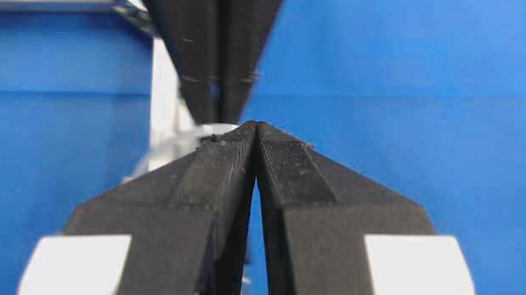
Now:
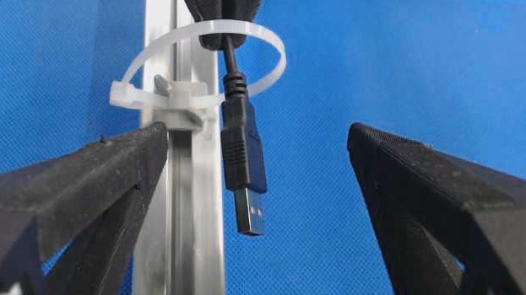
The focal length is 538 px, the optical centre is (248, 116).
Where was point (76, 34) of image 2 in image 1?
[92, 138]
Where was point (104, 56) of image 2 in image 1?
[116, 156]
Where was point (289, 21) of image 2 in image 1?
[273, 121]
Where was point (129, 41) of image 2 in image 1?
[137, 143]
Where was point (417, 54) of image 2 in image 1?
[384, 145]
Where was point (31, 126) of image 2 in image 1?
[54, 217]
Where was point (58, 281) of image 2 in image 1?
on the gripper
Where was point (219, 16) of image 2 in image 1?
[212, 121]
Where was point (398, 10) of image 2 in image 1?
[366, 108]
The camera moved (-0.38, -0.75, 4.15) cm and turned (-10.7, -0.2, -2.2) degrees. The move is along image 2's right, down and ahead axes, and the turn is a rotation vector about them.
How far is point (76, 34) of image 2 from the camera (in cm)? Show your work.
Match in image 1: (92, 138)
Lens distortion: small
With the camera's turn undone = (92, 138) rotated by (10.7, 0.2, 2.2) degrees = (94, 31)
Shift in x = 94 - 76 = 18 px
Pixels from centre = 94 - 248 = -154 px
Depth = (focal length × move right - pixels from centre × move ahead) / shift = (538 × (-0.38) - (-154) × 4.15) / 18 = (-204.44 - (-639.1)) / 18 = 434.66 / 18 = 24.1 cm
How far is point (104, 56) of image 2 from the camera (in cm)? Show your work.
Match in image 1: (116, 156)
Lens distortion: small
With the camera's turn undone = (116, 156) rotated by (10.7, 0.2, 2.2) degrees = (118, 50)
Shift in x = 118 - 104 = 14 px
Pixels from centre = 118 - 248 = -130 px
Depth = (focal length × move right - pixels from centre × move ahead) / shift = (538 × (-0.38) - (-130) × 4.15) / 14 = (-204.44 - (-539.5)) / 14 = 335.06 / 14 = 23.9 cm
